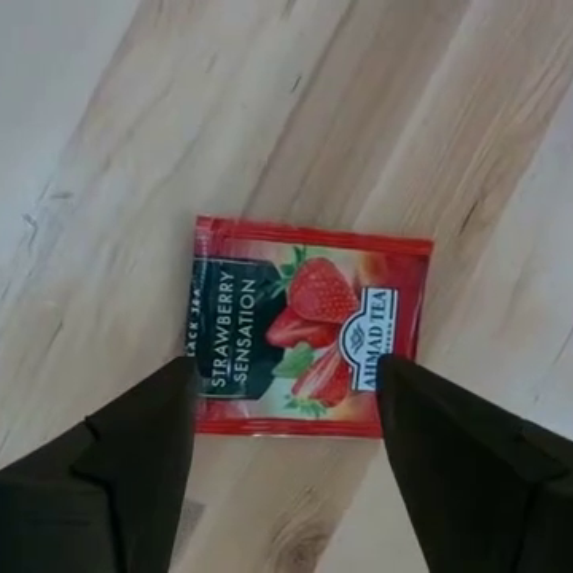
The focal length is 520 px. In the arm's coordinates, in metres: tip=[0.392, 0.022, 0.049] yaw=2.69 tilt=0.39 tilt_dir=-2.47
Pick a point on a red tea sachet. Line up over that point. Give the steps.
Red tea sachet: pixel (307, 325)
Spot straight below the gripper: (249, 354)
Offset right in the picture ~ 0.018 m
Offset up in the picture ~ 0.009 m
Picture right, in the arm's axes = (cos(yaw), sin(yaw)) = (cos(2.69), sin(2.69)) = (-0.900, 0.436)
Picture up, in the arm's axes = (-sin(yaw), cos(yaw)) = (-0.436, -0.900)
Move = offset right * picture right + offset up * picture up = 0.018 * (-0.900, 0.436) + 0.009 * (-0.436, -0.900) = (-0.020, 0.000) m
Goal = tip + move = (0.392, 0.022) + (-0.020, 0.000) = (0.372, 0.022) m
Distance to move = sqrt((-0.020)**2 + 0.000**2) = 0.02000 m
Lined up to begin with (within 0.02 m)? 0.02000 >= 0.02, so no
